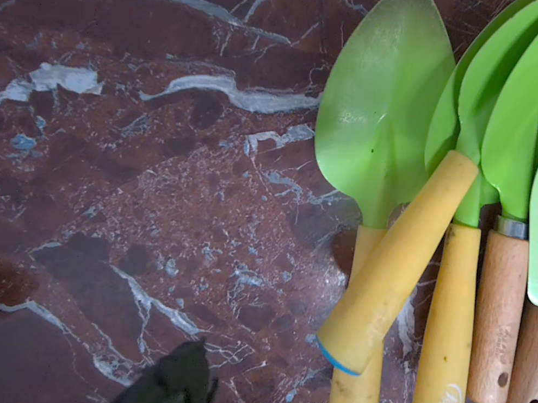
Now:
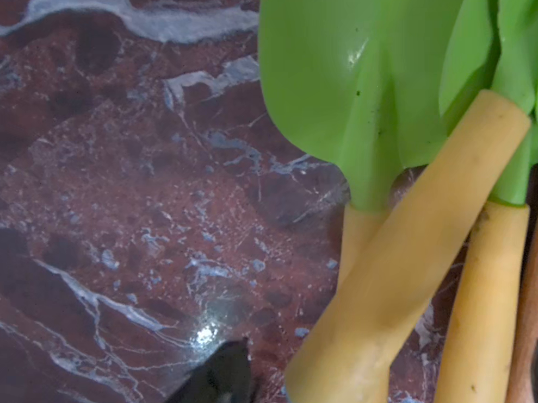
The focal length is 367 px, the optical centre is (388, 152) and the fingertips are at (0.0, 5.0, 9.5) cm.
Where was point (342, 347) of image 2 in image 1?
[361, 305]
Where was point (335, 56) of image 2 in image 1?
[362, 127]
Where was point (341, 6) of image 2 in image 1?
[368, 98]
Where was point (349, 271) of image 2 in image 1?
[361, 266]
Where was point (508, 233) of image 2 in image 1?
[467, 245]
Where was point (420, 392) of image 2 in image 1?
[401, 401]
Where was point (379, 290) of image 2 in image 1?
[386, 268]
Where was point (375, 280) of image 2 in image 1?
[383, 261]
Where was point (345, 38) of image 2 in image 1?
[369, 117]
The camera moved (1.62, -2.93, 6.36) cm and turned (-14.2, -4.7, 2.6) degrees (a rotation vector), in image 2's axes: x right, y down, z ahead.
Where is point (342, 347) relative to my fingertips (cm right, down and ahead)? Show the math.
Match in image 1: (361, 305)
Lens distortion: small
Corrected for the turn = (361, 305) rotated by (14.2, 4.7, -2.6) degrees = (397, 207)
Disparity in y = 207 − 347 = -140 px
Pixels from centre = 207 − 152 = 55 px
Depth = (focal length × move down − pixels from centre × move ahead) ÷ disparity = (367 × (-2.93) − 55 × 6.36) ÷ (-140) = (-1075.31 − 349.8) ÷ (-140) = -1425.11 ÷ (-140) = 10.2 cm
Right of the camera ≈ -1.3 cm
Down from the camera ≈ 5.1 cm
From the fingertips = (right, down, depth) − fingertips = (-1.3, 5.1, 10.2) − (0.0, 5.0, 9.5) = (-1.3, 0.1, 0.7) cm
Would the fingertips close on that exact spot? maybe
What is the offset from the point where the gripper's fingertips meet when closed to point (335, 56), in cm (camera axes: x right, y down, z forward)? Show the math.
Match in image 1: (362, 127)
Lens distortion: small
Corrected for the turn = (362, 127) rotated by (14.2, 4.7, -2.6) degrees = (388, 33)
Disparity in x = 388 − 335 = 53 px
Pixels from centre = 388 − 388 = 0 px
Depth = (focal length × move right − pixels from centre × move ahead) ÷ disparity = (367 × 1.62 − 0 × 6.36) ÷ 53 = (594.54 − 0) ÷ 53 = 594.54 ÷ 53 = 11.2 cm
Right of the camera = (x − centre x) × depth ÷ focal length = (335 − 388) × 11.2 ÷ 367 = -1.6 cm
Down from the camera = (y − centre y) × depth ÷ focal length = (56 − 152) × 11.2 ÷ 367 = -2.9 cm
From the fingertips = (right, down, depth) − fingertips = (-1.6, -2.9, 11.2) − (0.0, 5.0, 9.5) = (-1.6, -7.9, 1.7) cm
Would the fingertips close on that exact spot? no
